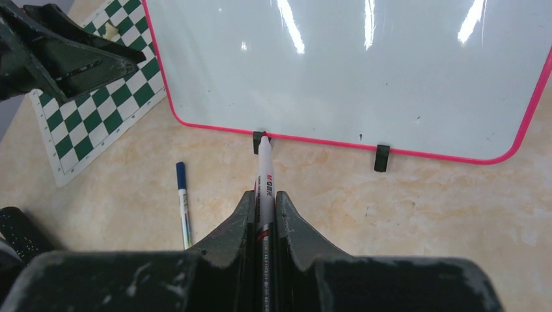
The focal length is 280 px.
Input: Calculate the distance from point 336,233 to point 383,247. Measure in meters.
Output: 0.053 meters.
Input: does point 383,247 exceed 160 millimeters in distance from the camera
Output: Yes.
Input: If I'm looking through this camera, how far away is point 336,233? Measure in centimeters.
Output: 32.9 centimeters.
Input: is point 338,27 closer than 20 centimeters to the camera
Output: No.
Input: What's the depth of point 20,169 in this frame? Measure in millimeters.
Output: 544 millimeters.
